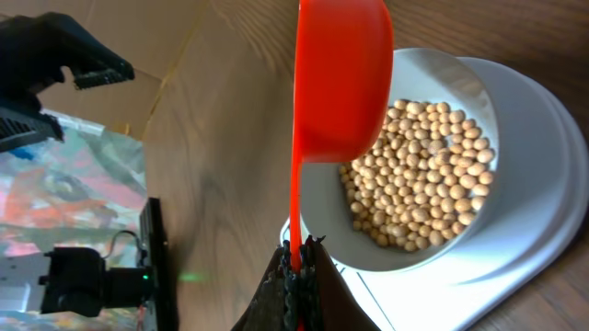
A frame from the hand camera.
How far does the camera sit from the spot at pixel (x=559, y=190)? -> 13.7 cm.
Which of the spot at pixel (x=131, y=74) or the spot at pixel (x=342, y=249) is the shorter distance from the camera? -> I'd say the spot at pixel (x=342, y=249).
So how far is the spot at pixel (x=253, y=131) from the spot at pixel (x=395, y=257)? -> It comes to 30.2 cm.
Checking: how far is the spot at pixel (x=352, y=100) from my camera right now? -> It's about 9.2 cm away.
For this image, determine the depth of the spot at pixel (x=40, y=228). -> Roughly 99.8 cm.
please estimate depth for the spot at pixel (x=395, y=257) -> I'd estimate 16.6 cm.
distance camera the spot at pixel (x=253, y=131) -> Roughly 42.9 cm from the viewpoint.
